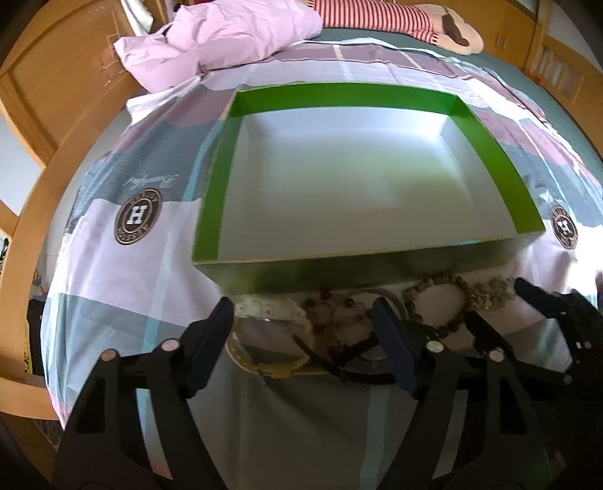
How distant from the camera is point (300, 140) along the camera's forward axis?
263mm

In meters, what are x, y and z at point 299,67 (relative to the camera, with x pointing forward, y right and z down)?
(0.387, -0.005, -0.361)

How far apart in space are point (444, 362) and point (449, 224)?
17.9 cm

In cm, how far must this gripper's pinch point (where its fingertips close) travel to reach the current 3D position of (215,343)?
5.8

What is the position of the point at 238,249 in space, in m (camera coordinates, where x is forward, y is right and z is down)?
(0.200, -0.056, 0.008)

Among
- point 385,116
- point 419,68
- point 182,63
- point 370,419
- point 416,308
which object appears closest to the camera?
point 370,419

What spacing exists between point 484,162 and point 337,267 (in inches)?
8.44

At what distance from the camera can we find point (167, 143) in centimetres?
28.8

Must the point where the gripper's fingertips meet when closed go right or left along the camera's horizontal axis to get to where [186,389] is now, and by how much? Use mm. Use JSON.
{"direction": "left", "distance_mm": 37}

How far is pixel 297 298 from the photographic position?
0.590ft

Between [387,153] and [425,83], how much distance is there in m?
0.29

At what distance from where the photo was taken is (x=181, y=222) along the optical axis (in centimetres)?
22.2

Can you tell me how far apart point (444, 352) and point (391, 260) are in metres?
0.07

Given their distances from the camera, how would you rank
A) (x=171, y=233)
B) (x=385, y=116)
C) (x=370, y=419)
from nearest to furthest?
(x=370, y=419), (x=171, y=233), (x=385, y=116)

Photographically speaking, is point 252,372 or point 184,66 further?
point 184,66

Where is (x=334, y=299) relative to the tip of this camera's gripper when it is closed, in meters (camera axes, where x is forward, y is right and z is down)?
(0.047, 0.026, 0.012)

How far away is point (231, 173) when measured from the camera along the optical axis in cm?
19.8

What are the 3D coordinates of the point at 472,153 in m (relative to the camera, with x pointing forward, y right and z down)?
(0.203, 0.201, -0.101)

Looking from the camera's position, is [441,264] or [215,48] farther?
[215,48]

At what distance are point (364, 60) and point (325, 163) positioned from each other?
386mm

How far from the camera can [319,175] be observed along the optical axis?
0.23 m

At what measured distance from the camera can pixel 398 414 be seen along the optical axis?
12.9cm

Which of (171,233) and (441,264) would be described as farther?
(171,233)

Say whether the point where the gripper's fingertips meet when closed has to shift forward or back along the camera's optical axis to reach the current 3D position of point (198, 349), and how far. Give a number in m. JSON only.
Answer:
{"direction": "back", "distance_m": 0.059}

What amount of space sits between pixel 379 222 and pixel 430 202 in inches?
2.63

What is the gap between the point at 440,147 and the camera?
0.819 ft

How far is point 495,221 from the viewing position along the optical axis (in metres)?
0.18
